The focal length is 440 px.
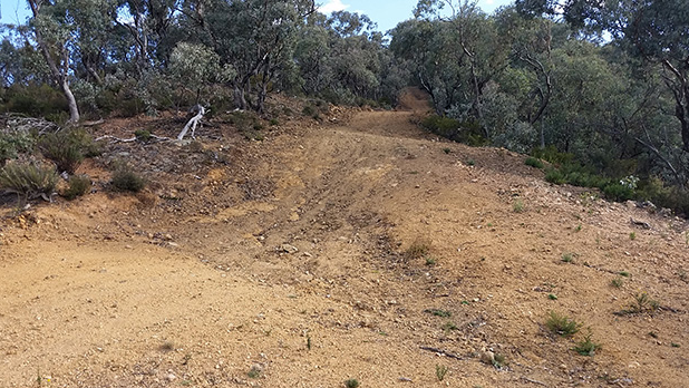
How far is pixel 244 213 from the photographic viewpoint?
8.56m

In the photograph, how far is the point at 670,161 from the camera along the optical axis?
14.5 m

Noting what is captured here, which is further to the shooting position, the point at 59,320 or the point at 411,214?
the point at 411,214

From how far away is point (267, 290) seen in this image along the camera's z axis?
551 cm

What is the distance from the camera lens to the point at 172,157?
9940 millimetres

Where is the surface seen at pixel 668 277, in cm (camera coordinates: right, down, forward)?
(400, 102, 547)

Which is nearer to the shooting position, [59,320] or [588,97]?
[59,320]

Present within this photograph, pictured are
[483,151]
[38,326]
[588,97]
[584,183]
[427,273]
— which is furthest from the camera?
[588,97]

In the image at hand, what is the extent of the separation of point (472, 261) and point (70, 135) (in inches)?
319

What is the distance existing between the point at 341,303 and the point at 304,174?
5794 millimetres

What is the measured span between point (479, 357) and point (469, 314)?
0.78 m

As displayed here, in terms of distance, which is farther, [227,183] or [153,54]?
[153,54]

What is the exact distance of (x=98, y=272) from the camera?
565 centimetres

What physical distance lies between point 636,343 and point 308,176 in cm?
756

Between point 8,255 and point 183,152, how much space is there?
16.0 ft

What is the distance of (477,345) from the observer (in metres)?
4.37

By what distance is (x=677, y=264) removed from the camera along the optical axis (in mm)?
5773

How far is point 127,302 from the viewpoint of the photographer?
193 inches

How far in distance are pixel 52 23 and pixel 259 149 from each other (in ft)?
18.9

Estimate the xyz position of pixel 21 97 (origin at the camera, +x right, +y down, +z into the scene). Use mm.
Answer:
(-9436, -2821, 12885)

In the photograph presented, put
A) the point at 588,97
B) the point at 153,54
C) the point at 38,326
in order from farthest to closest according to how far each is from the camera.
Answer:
1. the point at 153,54
2. the point at 588,97
3. the point at 38,326

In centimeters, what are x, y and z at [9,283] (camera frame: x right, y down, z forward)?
(-396, 106, 522)

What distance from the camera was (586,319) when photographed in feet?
15.3
